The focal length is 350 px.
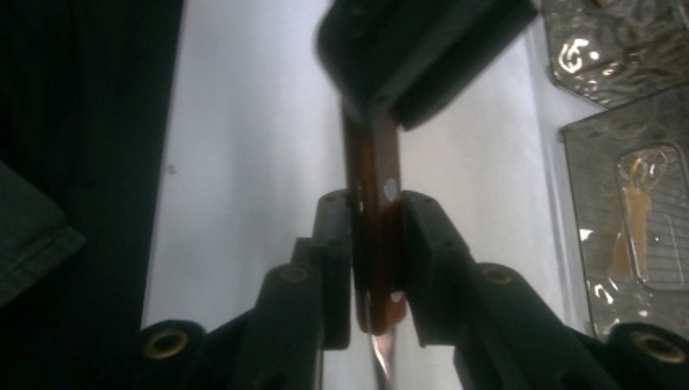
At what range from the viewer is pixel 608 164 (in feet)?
0.737

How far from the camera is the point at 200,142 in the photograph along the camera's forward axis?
0.401 feet

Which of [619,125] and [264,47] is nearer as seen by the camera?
[264,47]

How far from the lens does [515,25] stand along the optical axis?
80 millimetres

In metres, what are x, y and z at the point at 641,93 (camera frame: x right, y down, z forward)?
(0.225, -0.078, 0.265)

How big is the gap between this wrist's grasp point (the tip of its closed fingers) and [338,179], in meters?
0.041

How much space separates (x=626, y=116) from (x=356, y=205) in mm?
225

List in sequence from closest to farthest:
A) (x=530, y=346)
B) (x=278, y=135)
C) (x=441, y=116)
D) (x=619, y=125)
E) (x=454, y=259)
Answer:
(x=530, y=346)
(x=454, y=259)
(x=278, y=135)
(x=441, y=116)
(x=619, y=125)

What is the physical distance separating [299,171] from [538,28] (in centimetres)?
23.9

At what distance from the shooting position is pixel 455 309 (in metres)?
0.076

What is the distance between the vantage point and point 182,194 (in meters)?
0.116

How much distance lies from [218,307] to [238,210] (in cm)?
3.3

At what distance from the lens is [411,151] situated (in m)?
0.174

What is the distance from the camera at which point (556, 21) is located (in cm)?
26.2

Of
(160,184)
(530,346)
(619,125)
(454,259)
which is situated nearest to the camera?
(530,346)

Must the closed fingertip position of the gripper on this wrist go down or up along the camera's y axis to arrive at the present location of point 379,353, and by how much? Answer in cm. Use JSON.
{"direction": "down", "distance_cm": 5.2}

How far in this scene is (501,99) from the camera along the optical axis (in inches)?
8.80

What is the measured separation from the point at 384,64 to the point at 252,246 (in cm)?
8.4

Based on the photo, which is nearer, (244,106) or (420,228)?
(420,228)

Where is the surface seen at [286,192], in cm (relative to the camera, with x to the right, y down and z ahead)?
(-2.2, -0.1, 13.5)

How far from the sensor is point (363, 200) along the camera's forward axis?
0.283ft

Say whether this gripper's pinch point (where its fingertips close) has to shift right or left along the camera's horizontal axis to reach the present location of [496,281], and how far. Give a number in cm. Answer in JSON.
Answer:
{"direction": "right", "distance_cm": 2.1}

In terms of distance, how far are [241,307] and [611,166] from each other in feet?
0.778

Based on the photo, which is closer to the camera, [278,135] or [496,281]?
[496,281]

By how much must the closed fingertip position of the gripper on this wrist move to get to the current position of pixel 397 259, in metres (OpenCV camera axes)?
(0.005, 0.008, -0.020)

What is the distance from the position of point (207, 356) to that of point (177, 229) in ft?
0.214

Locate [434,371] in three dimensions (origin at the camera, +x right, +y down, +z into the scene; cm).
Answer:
(4.1, 7.8, 15.6)
